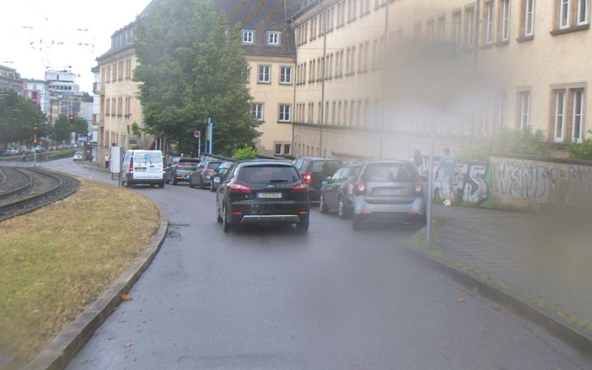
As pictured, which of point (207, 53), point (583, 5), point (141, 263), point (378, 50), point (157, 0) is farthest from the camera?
point (157, 0)

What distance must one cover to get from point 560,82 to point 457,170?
6.41m

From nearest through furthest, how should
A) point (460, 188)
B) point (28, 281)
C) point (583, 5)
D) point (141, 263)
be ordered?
point (28, 281)
point (141, 263)
point (460, 188)
point (583, 5)

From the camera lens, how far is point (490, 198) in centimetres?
2596

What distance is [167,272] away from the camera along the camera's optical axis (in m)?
11.9

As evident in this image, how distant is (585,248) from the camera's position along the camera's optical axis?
452 inches

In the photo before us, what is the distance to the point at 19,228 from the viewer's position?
15919 mm

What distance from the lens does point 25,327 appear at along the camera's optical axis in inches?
285

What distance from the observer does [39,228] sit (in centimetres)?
1618

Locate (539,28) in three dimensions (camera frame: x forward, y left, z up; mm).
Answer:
(32685, -9221, 5636)

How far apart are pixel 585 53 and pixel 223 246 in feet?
60.4

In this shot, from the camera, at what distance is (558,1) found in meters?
31.2

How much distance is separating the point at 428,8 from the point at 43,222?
3341 centimetres

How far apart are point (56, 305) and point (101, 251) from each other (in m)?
4.74

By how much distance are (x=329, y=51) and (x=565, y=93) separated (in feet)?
147

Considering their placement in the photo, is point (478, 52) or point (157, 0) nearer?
point (478, 52)

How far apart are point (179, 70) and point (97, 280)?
55.7m

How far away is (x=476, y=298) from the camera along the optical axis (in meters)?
9.44

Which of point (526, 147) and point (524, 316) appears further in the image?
point (526, 147)

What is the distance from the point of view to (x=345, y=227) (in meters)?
19.3

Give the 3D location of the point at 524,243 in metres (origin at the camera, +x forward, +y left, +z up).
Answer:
(14.12, -3.73, -0.91)

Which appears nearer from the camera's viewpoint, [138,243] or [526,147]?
[138,243]

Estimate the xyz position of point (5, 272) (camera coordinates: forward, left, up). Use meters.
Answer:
(10.14, 3.29, -0.95)
